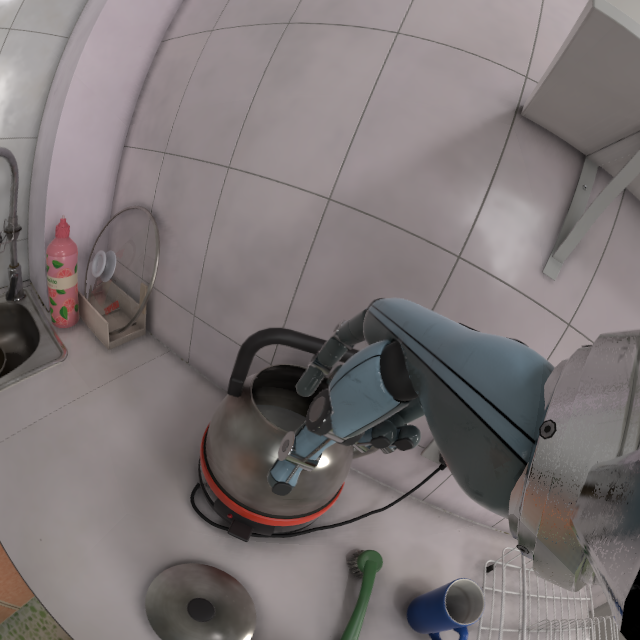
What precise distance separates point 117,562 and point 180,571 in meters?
0.089

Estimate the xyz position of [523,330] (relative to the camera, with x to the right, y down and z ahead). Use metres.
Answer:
(0.284, 0.015, 0.330)

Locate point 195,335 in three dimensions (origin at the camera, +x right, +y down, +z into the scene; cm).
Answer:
(-26.3, 3.3, 56.7)

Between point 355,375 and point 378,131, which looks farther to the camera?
point 378,131

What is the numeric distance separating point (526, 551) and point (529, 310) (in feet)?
1.241

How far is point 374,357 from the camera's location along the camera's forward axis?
0.109 m

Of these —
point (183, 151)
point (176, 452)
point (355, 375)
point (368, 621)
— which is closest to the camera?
point (355, 375)

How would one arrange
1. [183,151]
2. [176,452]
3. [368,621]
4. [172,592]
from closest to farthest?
[172,592], [368,621], [176,452], [183,151]

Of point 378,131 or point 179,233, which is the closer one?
point 378,131

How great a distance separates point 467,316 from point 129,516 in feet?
1.827

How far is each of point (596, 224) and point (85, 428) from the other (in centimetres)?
84.8

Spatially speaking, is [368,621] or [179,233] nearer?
[368,621]

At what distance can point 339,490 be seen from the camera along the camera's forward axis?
372 mm

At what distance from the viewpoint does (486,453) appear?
0.051 m

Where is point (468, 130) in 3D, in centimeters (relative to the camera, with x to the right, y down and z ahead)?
(19.5, -24.9, 28.3)

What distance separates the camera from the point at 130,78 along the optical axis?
40.0 cm

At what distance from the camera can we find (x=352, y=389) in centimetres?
11.2

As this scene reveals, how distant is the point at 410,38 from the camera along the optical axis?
257 millimetres

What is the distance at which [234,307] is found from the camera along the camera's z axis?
503mm

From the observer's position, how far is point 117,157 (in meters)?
0.514

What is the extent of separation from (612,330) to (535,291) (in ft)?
0.526

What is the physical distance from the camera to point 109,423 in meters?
0.385

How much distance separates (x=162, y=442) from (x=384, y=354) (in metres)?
0.465
